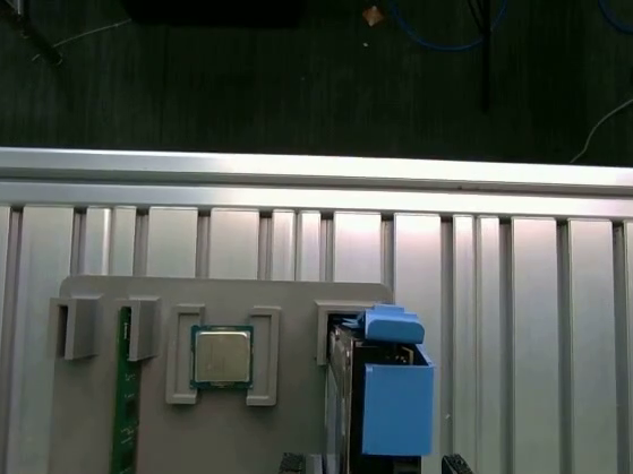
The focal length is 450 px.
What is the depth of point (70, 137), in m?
1.04
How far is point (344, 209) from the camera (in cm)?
29.1
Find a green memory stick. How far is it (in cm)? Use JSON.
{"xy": [125, 420], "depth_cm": 25.0}
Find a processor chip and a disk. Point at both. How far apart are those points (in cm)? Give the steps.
Processor chip: at (221, 356), depth ≈ 26.0 cm
Disk: at (378, 413), depth ≈ 12.8 cm
Difference in the image plane ≈ 8.2 cm
Depth difference = 26.0 − 12.8 = 13.2 cm
Straight-line distance = √(difference in the image plane² + depth difference²) = √(8.2² + 13.2²) = 15.5 cm
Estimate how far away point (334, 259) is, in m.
0.29
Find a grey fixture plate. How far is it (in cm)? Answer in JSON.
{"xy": [231, 439], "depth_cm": 26.9}
